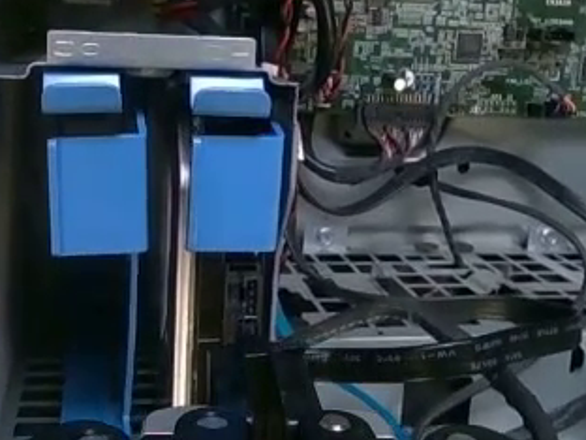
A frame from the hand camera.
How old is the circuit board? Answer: I can't tell the circuit board's age from the photo.
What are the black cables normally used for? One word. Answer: Wiring
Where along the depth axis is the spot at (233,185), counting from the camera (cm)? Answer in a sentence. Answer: From the viewpoint of this photo, the spot at (233,185) is 16.2 centimetres away.
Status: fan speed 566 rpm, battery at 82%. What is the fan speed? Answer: The fan speed is 566 rpm.
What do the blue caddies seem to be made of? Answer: They seem to be made of plastic.
